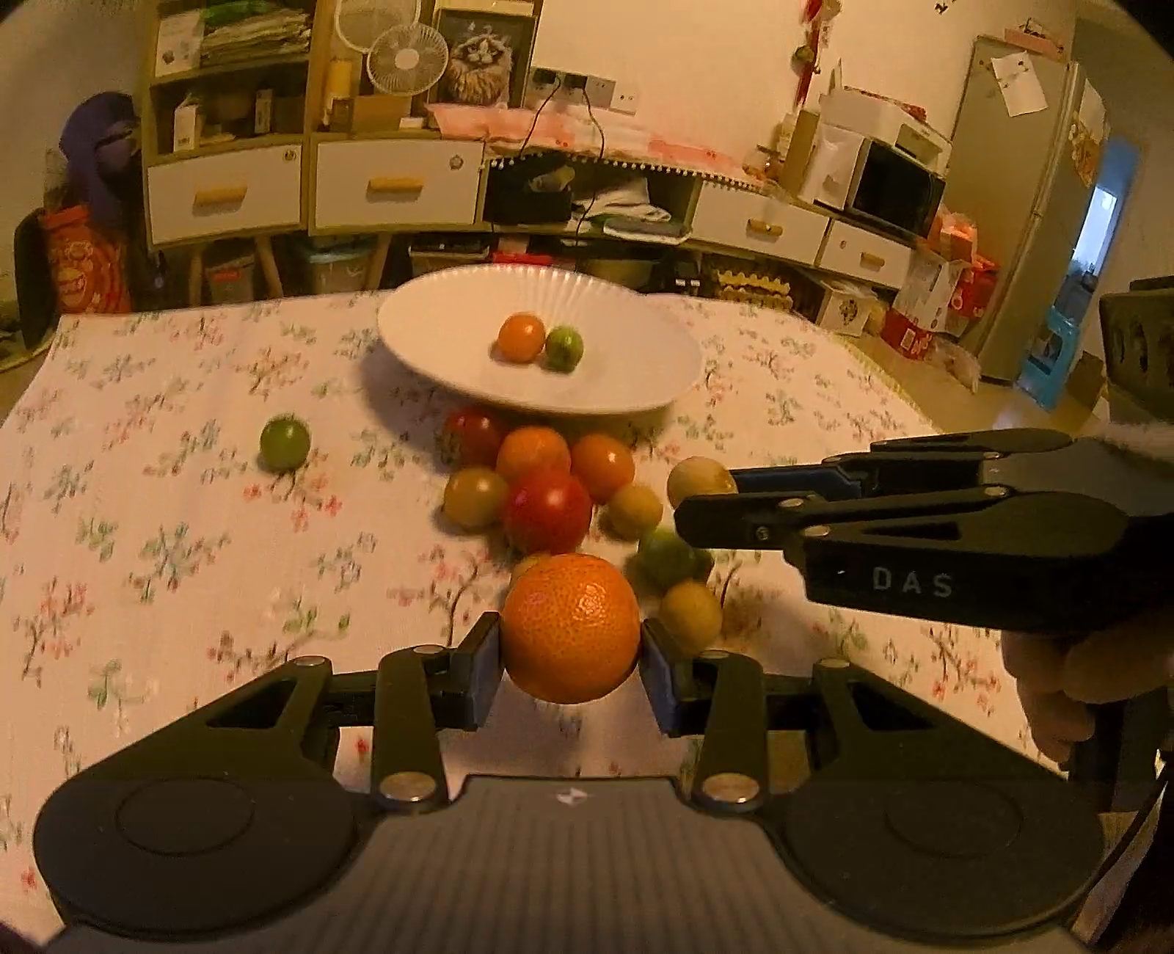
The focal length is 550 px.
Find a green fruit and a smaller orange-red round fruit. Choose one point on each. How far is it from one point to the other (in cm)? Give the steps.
Green fruit: pixel (283, 439), depth ≈ 24.8 cm
Smaller orange-red round fruit: pixel (601, 461), depth ≈ 26.8 cm
Gap across the image ≈ 16.0 cm
Depth gap = 26.8 − 24.8 = 2.0 cm
Total distance = √(gap across the image² + depth gap²) = √(16.0² + 2.0²) = 16.1 cm
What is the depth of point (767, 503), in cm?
15.5
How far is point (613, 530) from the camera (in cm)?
26.5
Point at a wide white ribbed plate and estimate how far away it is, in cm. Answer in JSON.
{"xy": [438, 323], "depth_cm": 34.8}
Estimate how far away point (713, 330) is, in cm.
47.0
